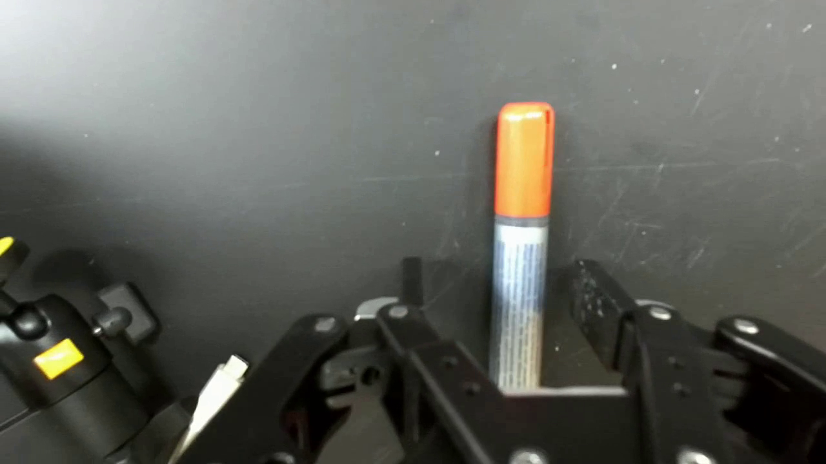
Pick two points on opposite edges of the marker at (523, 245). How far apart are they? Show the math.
True span ≈ 1.8 cm
Endpoints: (494, 244), (546, 247)
Span in the image = sqrt((546 - 494)^2 + (247 - 244)^2) = 52 px
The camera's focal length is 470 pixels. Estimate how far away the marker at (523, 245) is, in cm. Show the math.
Distance = focal length * true span / span in the image = 470 * 1.8 / 52 = 16.3 cm
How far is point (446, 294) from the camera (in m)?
0.180
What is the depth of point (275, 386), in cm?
9.5
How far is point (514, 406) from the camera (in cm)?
8.3
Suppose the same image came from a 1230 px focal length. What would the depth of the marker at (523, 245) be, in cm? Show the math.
Distance = focal length * true span / span in the image = 1230 * 1.8 / 52 = 42.6 cm
